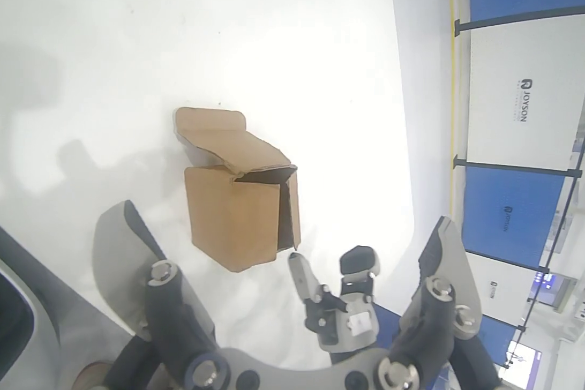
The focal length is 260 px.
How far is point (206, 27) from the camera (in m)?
0.233
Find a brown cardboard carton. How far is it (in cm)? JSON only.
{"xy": [244, 199], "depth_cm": 21.0}
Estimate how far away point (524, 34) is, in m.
2.076
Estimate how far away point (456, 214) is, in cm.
363.3
